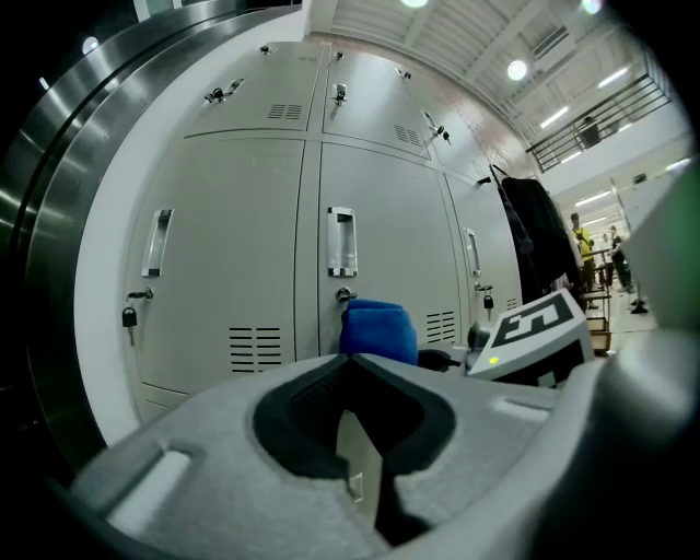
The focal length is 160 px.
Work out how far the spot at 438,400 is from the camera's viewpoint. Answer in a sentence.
Its depth is about 5.3 cm.
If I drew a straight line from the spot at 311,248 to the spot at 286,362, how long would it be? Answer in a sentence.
My estimate is 15.6 cm.
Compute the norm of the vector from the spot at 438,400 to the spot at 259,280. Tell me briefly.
21.7 cm or so.
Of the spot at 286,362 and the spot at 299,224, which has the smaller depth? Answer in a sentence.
The spot at 286,362 is in front.
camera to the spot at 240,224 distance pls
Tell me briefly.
20.1 cm or so.
